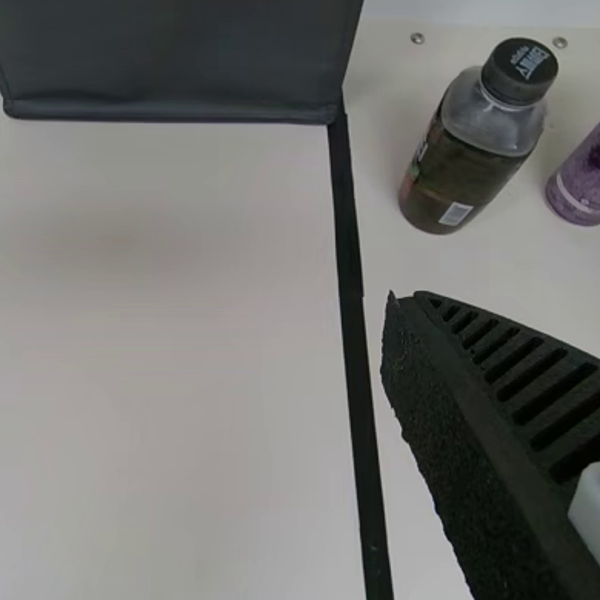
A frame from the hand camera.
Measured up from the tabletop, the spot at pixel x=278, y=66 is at 6 cm.
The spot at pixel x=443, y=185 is 7 cm above the tabletop.
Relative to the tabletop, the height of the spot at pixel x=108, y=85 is 4 cm.
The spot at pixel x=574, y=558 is 37 cm above the tabletop.
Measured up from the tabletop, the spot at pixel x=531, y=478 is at 36 cm.
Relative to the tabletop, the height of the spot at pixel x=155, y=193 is 0 cm.
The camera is 43 cm above the tabletop.
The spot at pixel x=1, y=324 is 0 cm above the tabletop.
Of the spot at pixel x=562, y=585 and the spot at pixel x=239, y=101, the spot at pixel x=562, y=585 is higher.
